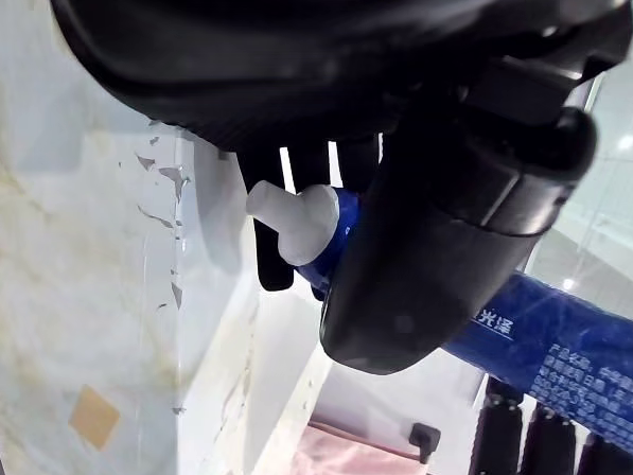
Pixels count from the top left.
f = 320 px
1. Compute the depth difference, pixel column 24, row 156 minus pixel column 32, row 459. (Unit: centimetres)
-5.5
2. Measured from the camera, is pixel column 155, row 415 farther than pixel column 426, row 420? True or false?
false
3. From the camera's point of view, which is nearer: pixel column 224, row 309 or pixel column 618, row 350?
pixel column 618, row 350
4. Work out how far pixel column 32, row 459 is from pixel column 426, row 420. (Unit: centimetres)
66.4
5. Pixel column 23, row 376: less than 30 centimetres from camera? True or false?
true
